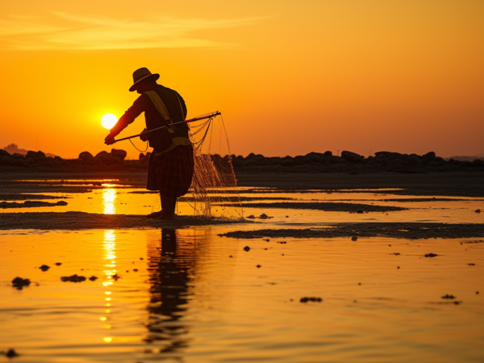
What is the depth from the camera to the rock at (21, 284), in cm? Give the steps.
Edge pixels: (11, 282), (30, 282)
Physical size parallel to the image plane ≈ 17.2 cm
Size in pixels = 30 - 11 = 19 px
Focal length ≈ 760 px
Distance from the camera = focal length × physical size / size in pixels = 760 × 17.2 / 19 = 688.0 cm
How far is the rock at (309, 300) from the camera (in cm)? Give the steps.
Edge pixels: (299, 300), (322, 300)
Physical size parallel to the image plane ≈ 18.3 cm
Size in pixels = 322 - 299 = 23 px
Distance from the camera = focal length × physical size / size in pixels = 760 × 18.3 / 23 = 604.7 cm
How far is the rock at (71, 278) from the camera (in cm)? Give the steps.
Edge pixels: (60, 278), (86, 278)
Physical size parallel to the image plane ≈ 23.9 cm
Size in pixels = 86 - 60 = 26 px
Distance from the camera = focal length × physical size / size in pixels = 760 × 23.9 / 26 = 698.6 cm
